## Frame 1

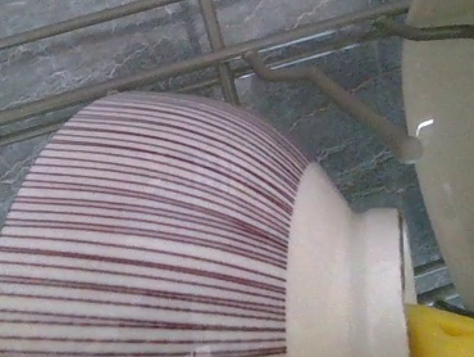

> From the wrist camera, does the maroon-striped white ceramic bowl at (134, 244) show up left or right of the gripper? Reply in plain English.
With respect to the fingers, the maroon-striped white ceramic bowl at (134, 244) is located on the left.
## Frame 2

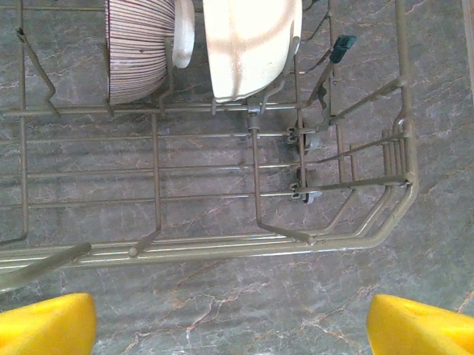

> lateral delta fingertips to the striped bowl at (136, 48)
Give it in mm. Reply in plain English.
Seen from the wrist camera, the striped bowl at (136, 48) is offset from the fingertips by 59 mm left.
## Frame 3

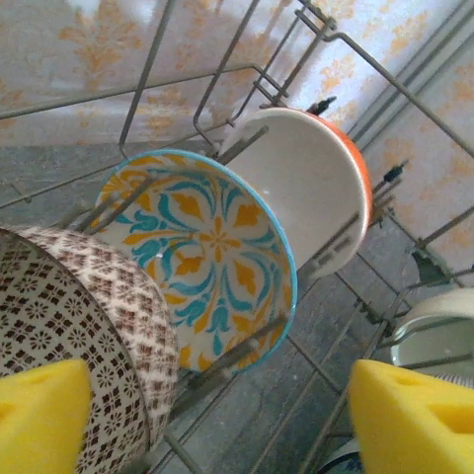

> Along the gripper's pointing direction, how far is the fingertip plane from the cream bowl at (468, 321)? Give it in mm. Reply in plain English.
The forward offset of the cream bowl at (468, 321) from the gripper's fingertips along the tool axis is 132 mm.
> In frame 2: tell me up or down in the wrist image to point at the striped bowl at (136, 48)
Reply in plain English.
To point right at the striped bowl at (136, 48), the image-frame shift for the gripper is up.
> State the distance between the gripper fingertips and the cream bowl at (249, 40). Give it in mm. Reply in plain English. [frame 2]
The distance from the fingertips to the cream bowl at (249, 40) is 161 mm.
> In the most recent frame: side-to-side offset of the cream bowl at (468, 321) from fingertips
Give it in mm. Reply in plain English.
Measured left/right from the fingertips, the cream bowl at (468, 321) sits 162 mm right.
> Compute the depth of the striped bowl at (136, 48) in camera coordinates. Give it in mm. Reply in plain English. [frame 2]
Along the camera's viewing axis, the striped bowl at (136, 48) is 193 mm out.
